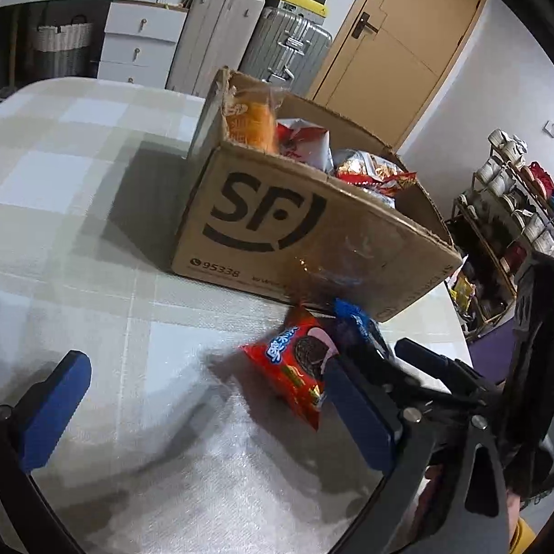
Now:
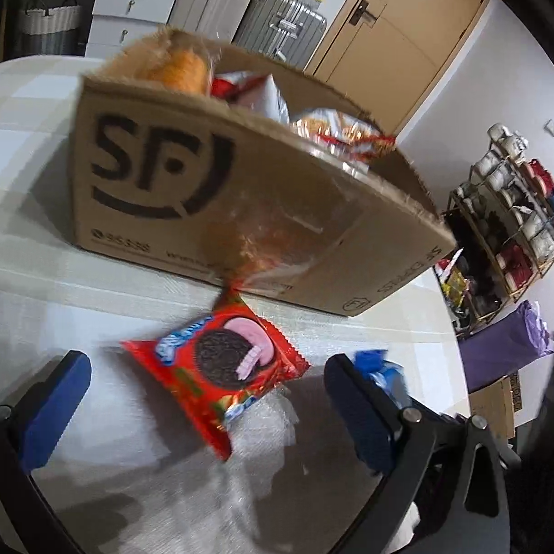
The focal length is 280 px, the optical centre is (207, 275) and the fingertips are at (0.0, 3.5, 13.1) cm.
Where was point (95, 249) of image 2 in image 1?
[186, 274]
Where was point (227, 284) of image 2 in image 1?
[294, 301]
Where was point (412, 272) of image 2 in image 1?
[430, 285]
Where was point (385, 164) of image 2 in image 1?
[407, 195]
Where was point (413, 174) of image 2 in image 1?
[431, 206]
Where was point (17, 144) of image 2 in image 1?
[81, 170]
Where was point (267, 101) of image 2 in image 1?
[322, 151]
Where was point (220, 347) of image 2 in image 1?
[309, 349]
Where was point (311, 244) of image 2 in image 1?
[362, 268]
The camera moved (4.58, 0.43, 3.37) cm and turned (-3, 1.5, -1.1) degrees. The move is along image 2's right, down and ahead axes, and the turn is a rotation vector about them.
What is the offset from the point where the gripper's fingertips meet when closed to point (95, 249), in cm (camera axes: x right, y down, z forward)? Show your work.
In image 1: (186, 274)
Lens distortion: too large to triangulate
Depth by eye ≈ 14.2 cm
Right of the camera ≈ -6.1 cm
Down from the camera ≈ -1.4 cm
Offset = (right, down, depth) - fingertips = (-6.1, -1.4, 14.2) - (0.0, 3.5, 13.1) = (-6.1, -4.9, 1.1) cm
Would the fingertips close on that exact spot? no
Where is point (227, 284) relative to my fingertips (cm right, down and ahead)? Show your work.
In image 1: (294, 301)
Lens distortion: too large to triangulate
Depth by eye ≈ 16.2 cm
Right of the camera = (x - centre x) × depth / focal length = (227 - 207) × 16.2 / 280 = 1.2 cm
Down from the camera = (y - centre y) × depth / focal length = (284 - 275) × 16.2 / 280 = 0.5 cm
Offset = (right, down, depth) - fingertips = (1.2, 0.5, 16.2) - (0.0, 3.5, 13.1) = (1.2, -3.0, 3.1) cm
Would the fingertips close on that exact spot? no
